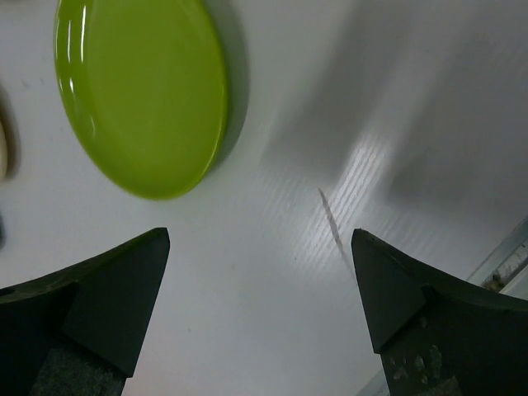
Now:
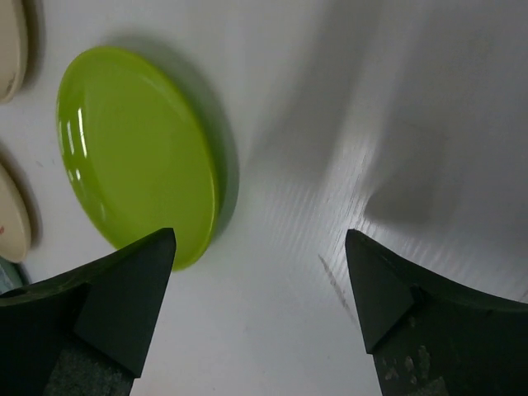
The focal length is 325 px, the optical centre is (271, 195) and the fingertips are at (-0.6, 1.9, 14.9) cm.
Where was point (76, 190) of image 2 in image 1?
[65, 103]
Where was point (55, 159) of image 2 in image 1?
[45, 78]
